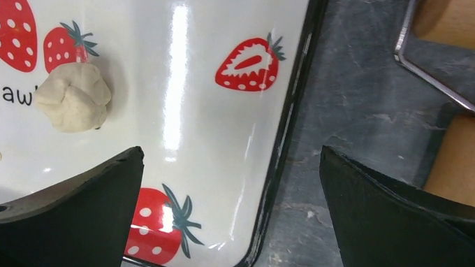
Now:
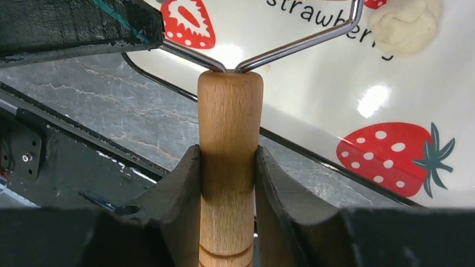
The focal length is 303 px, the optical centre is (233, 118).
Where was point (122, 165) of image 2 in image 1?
out of view
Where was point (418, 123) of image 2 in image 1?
[150, 186]
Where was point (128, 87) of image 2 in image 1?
out of view
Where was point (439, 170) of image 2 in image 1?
[190, 228]
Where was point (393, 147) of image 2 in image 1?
[141, 213]
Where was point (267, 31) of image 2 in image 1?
out of view
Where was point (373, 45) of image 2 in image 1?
hidden
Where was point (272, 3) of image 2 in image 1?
out of view
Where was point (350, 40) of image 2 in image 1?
hidden
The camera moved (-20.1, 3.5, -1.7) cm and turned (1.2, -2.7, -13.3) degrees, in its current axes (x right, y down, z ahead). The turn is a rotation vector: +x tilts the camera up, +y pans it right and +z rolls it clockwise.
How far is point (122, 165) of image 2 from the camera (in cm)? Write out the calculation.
Same point in image 1: out of view, so can't triangulate
Estimated depth ≈ 33.2 cm
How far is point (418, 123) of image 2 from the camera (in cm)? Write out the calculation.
Same point in image 1: (150, 186)
Lens distortion: small
With the camera's turn undone = (150, 186) rotated by (-1.2, 2.7, 13.3) degrees = (151, 173)
Parallax in x = 151 - 418 = -267 px
Pixels from centre = 151 - 233 = -82 px
Depth = (focal length * move right - pixels from centre * move ahead) / parallax = (303 * (-20.1) - (-82) * (-1.7)) / (-267) = (-6090.3 - 139.4) / (-267) = -6229.7 / (-267) = 23.3 cm
